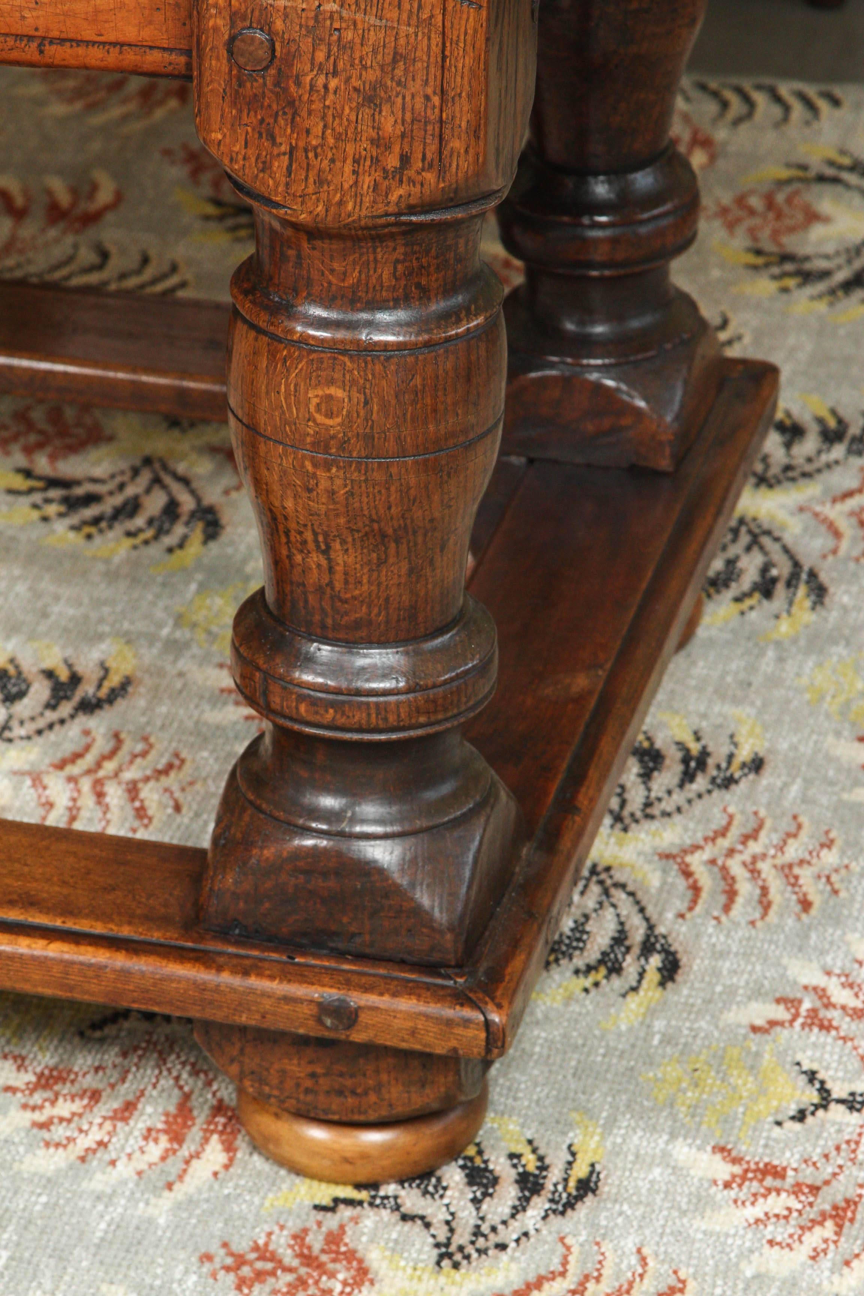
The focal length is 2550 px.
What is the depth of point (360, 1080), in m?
0.874
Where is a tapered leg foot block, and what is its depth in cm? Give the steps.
Pixel: (365, 875)
Opposite edges: (205, 885), (516, 862)
Span in pixels = sqrt((516 - 205)^2 + (885 - 862)^2) = 312 px
Real span ≈ 10.5 cm
Distance from the camera = focal length * real span / span in pixels = 2550 * 10.5 / 312 = 85.8 cm
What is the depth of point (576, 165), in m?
1.111
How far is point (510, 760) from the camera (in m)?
0.962
